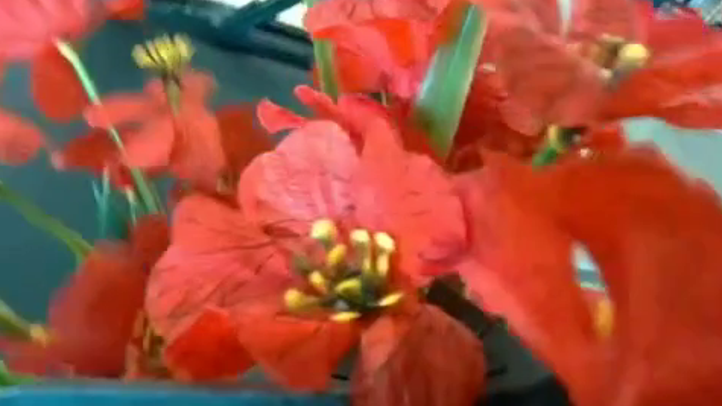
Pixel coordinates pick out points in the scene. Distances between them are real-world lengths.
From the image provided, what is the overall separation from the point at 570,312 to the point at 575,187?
1.9 cm

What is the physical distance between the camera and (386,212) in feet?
0.275

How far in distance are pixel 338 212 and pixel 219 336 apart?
28mm

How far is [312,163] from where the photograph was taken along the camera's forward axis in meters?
0.089

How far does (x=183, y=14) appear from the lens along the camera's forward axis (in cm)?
61.9

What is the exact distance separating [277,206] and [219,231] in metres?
0.012

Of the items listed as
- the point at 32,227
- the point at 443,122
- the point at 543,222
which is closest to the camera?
the point at 543,222

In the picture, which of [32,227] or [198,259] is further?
[32,227]

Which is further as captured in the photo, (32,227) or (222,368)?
(32,227)

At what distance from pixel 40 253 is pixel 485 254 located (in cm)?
37.6

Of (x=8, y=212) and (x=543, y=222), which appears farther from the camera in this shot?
(x=8, y=212)

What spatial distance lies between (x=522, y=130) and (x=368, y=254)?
43 mm

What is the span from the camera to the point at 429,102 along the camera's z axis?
0.099 m

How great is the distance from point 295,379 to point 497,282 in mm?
32

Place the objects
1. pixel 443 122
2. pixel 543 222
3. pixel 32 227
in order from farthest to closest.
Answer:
pixel 32 227
pixel 443 122
pixel 543 222

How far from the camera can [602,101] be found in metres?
0.099

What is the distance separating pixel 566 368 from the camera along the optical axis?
0.209 ft

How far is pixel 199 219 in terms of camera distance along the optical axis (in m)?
0.090

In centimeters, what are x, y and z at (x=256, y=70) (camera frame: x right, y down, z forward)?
(-13.4, -16.8, 61.9)

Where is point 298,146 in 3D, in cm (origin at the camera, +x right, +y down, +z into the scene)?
(-1.1, -1.0, 9.0)

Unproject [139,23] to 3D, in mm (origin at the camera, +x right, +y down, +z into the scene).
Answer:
(-273, -220, 589)

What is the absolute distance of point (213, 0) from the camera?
0.670 metres

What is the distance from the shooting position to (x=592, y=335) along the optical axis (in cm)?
6.5
